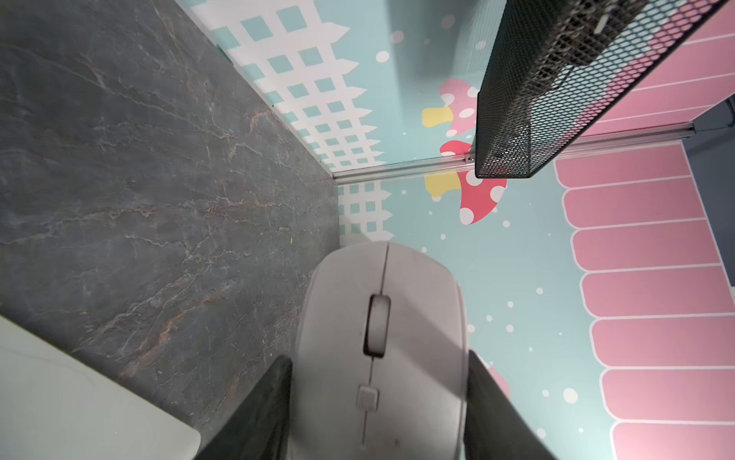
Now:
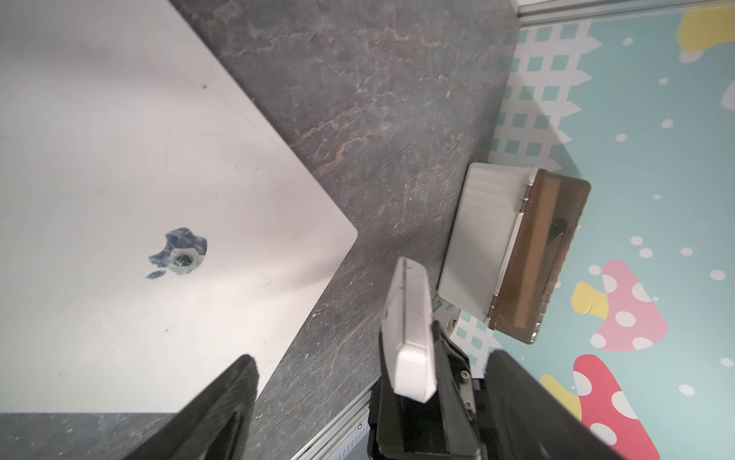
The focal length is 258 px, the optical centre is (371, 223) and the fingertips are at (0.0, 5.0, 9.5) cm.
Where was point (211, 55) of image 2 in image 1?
out of view
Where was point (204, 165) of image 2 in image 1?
out of view
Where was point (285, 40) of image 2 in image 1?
[74, 223]
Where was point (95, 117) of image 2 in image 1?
out of view
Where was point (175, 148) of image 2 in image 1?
out of view
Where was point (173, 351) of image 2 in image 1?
out of view
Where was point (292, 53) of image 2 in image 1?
[85, 236]
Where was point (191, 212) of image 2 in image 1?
out of view
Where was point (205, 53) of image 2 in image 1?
out of view
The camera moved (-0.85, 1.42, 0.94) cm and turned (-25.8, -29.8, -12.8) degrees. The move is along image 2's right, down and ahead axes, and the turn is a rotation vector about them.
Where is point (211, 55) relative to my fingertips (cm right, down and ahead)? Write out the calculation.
Same point in image 1: out of view, so can't triangulate
Depth ≈ 16.4 cm
Right of the camera ≈ -10.2 cm
Down from the camera ≈ -10.1 cm
From the fingertips = (right, down, depth) − fingertips = (-10.2, -10.1, 16.4) − (0.0, 5.0, 9.5) = (-10.2, -15.1, 6.9) cm
Between the fingers? no
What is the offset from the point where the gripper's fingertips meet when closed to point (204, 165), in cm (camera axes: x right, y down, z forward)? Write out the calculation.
Same point in image 1: out of view, so can't triangulate
Depth ≈ 17.7 cm
Right of the camera ≈ -11.5 cm
Down from the camera ≈ -3.7 cm
From the fingertips = (right, down, depth) − fingertips = (-11.5, -3.7, 17.7) − (0.0, 5.0, 9.5) = (-11.5, -8.7, 8.2) cm
Between the fingers? no
